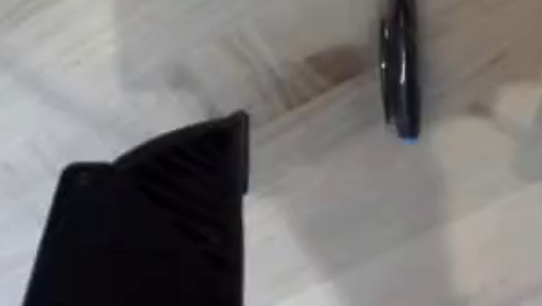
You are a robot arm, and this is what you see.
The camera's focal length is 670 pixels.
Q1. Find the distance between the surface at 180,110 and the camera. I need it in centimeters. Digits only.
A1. 29.5

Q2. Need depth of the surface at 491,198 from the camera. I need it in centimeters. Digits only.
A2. 32.7

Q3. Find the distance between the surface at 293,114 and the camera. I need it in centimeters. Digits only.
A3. 30.0

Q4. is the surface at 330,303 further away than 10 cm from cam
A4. yes

